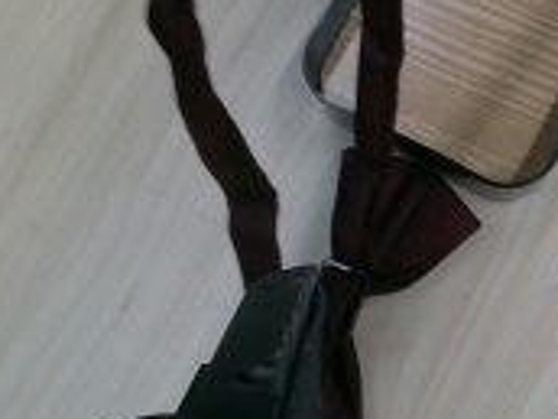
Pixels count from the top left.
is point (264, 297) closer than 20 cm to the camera Yep
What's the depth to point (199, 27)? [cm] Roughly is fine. 28
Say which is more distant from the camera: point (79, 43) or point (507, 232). point (79, 43)
